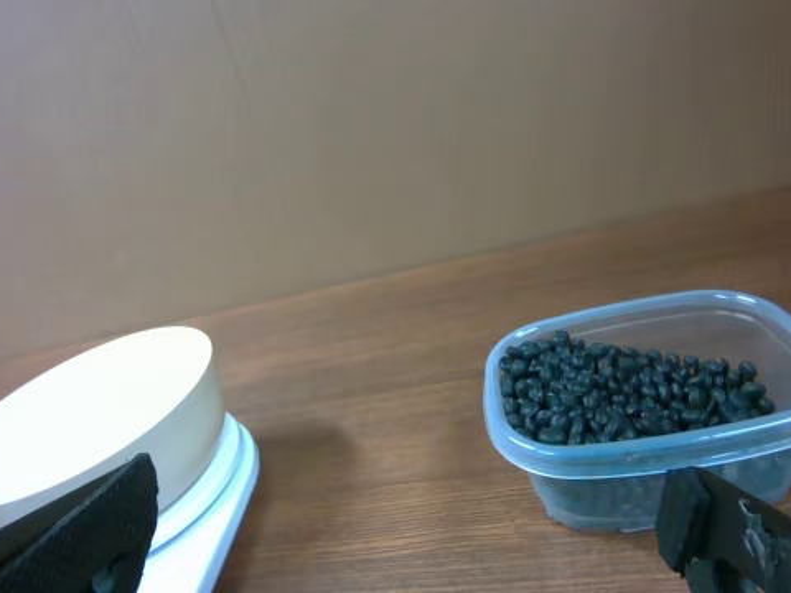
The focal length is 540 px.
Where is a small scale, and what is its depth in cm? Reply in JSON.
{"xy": [196, 527], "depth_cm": 32.1}
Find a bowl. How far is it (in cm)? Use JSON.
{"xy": [595, 480], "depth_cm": 23.8}
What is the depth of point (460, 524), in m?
0.30
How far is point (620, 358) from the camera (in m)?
0.30
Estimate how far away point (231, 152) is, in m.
0.59
